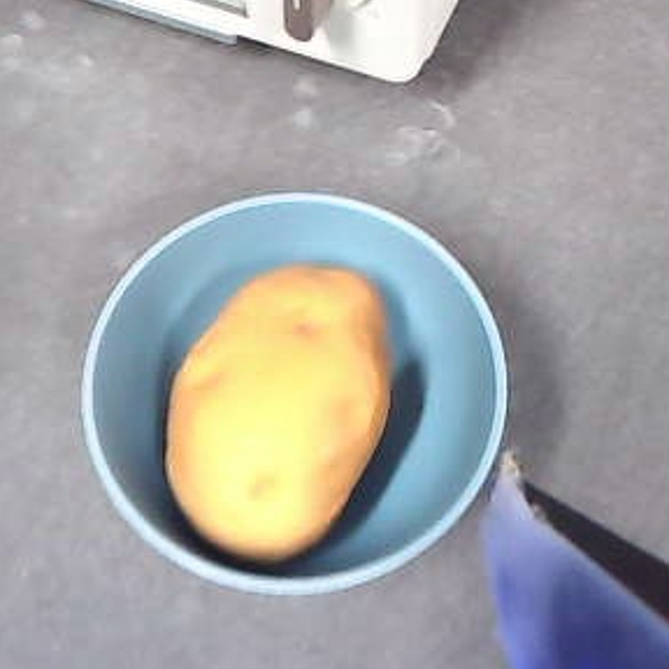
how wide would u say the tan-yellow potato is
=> 0.062 m
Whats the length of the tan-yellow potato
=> 0.093 m
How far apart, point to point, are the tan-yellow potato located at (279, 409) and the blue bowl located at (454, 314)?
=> 0.064 m
